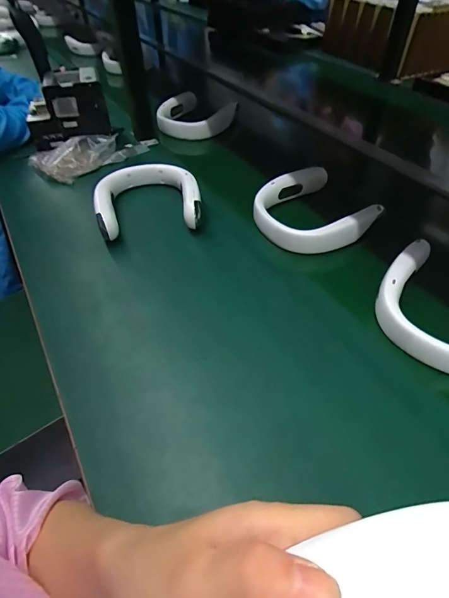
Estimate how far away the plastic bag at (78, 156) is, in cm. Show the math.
Edge pixels: (34, 169), (116, 134)
Actual size: about 19.5 cm
Size in pixels = sqrt((116 - 34)^2 + (169 - 134)^2) = 89 px
Focal length: about 350 px
Distance from the camera = focal length * actual size / size in pixels = 350 * 19.5 / 89 = 76.7 cm
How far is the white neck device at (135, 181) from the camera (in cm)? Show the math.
Edge pixels: (93, 202), (201, 202)
Actual size: about 20.0 cm
Size in pixels = 201 - 93 = 108 px
Distance from the camera = focal length * actual size / size in pixels = 350 * 20.0 / 108 = 64.8 cm
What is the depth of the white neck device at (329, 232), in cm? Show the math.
Edge pixels: (253, 210), (384, 210)
Actual size: about 24.1 cm
Size in pixels = 384 - 253 = 131 px
Distance from the camera = focal length * actual size / size in pixels = 350 * 24.1 / 131 = 64.4 cm
